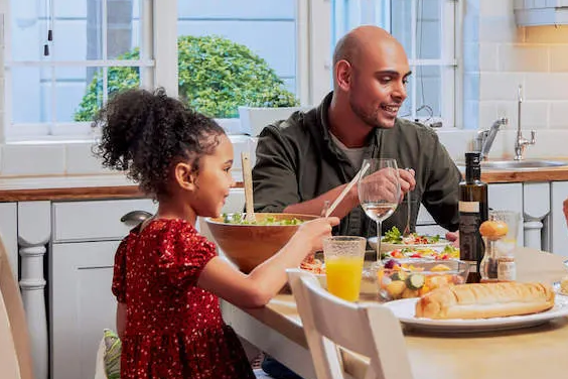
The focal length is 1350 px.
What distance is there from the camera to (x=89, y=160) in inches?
182

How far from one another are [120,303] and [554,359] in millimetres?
988

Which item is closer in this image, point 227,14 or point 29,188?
point 29,188

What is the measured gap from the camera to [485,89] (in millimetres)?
4984

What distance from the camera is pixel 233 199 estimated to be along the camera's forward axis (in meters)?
4.28

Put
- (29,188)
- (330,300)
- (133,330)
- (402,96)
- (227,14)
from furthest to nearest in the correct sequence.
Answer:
(227,14), (29,188), (402,96), (133,330), (330,300)

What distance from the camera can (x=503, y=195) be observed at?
4.41 meters

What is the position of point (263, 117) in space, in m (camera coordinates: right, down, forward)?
(-0.07, -0.25, 4.70)

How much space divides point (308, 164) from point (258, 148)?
5.6 inches

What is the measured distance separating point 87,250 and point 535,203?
147cm

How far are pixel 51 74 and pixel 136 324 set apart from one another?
2.44m

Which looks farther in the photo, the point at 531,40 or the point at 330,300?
the point at 531,40

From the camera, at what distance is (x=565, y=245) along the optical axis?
451cm

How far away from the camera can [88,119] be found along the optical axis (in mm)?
4780

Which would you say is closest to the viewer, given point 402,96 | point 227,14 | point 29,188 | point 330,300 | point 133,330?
point 330,300

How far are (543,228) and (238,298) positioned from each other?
234 centimetres

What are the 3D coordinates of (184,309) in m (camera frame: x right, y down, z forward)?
(-0.17, 0.21, 2.43)

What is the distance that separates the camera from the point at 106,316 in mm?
4125

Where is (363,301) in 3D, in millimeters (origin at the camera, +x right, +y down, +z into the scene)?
(140, 197, 2393)

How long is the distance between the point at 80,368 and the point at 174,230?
1.82 m

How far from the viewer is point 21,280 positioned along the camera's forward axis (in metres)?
4.04

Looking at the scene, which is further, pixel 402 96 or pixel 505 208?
pixel 505 208

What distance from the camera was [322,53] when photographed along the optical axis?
16.2 feet
